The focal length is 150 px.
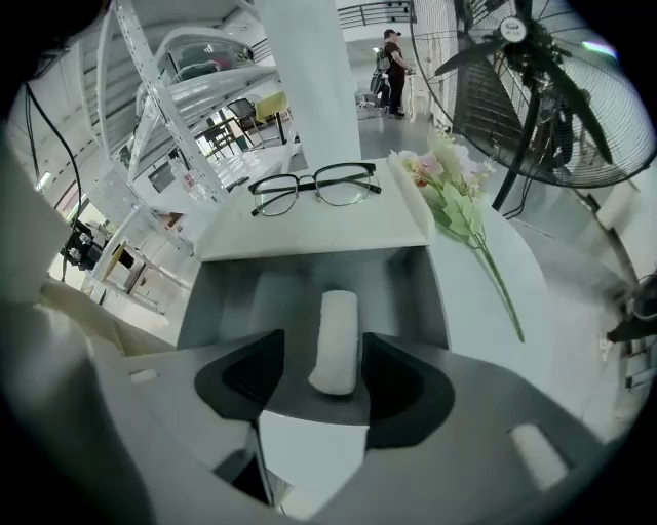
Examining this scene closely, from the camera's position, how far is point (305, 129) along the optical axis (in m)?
0.57

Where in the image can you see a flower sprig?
[451, 185]

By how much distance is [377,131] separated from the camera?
5.496ft

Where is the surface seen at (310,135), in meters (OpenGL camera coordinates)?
(-0.078, 0.555, -0.589)

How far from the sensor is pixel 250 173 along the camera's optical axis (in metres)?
0.58

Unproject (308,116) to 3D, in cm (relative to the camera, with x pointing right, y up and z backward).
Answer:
(-8.1, 59.9, -51.2)

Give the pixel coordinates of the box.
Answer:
(427, 298)

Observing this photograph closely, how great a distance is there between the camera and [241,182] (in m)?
0.54

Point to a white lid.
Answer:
(309, 231)

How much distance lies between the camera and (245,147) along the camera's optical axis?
2.54m

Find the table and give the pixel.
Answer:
[539,283]

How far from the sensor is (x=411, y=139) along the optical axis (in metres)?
1.44

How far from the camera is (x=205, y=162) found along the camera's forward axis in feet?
1.02

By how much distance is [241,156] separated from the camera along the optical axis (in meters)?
0.80
